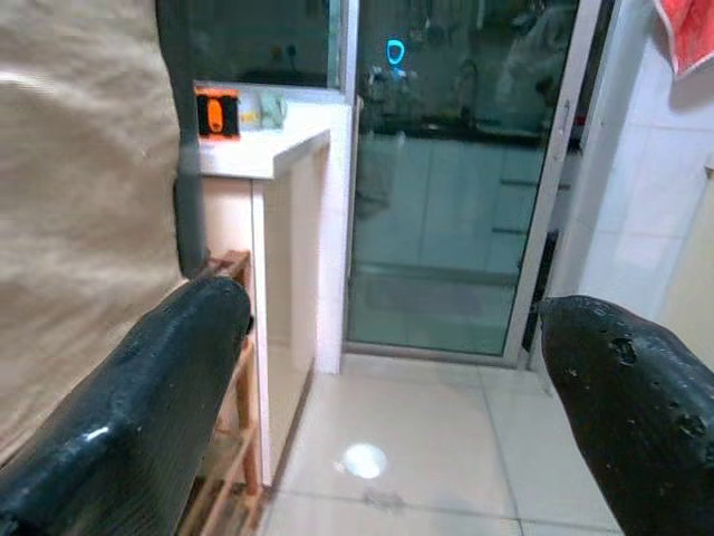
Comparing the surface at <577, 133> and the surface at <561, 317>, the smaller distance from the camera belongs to the surface at <561, 317>.
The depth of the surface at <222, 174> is 67.7 centimetres.
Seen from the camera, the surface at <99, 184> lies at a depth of 36.5 centimetres.
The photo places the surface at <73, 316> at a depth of 34.5 centimetres.
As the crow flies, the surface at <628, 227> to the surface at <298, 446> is 96.5 centimetres.
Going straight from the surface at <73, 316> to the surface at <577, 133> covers 119.0 centimetres.
